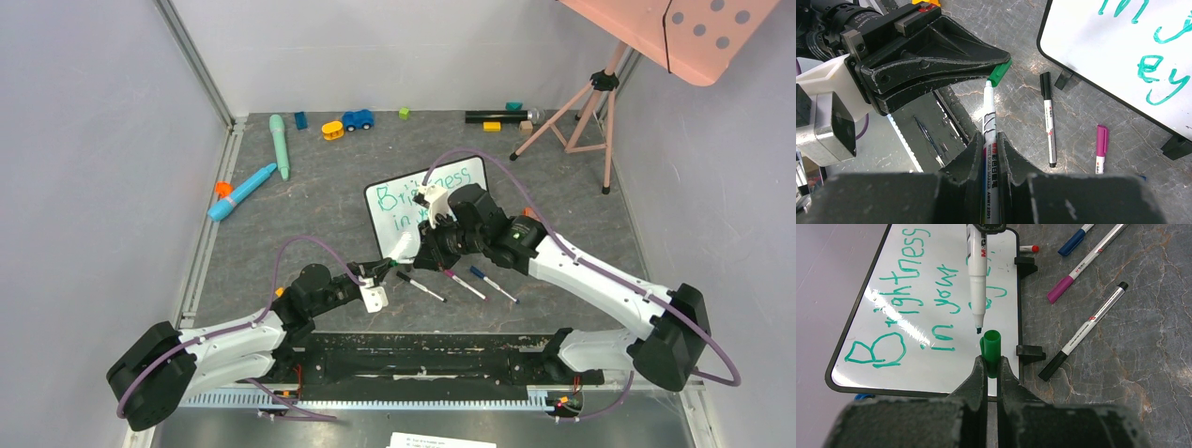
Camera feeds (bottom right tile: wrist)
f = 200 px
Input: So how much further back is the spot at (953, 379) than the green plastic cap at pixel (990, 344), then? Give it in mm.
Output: Roughly 100 mm.
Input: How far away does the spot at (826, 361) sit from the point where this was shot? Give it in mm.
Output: Depth: 522 mm.
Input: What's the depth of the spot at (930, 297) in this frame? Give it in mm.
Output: Depth: 267 mm.
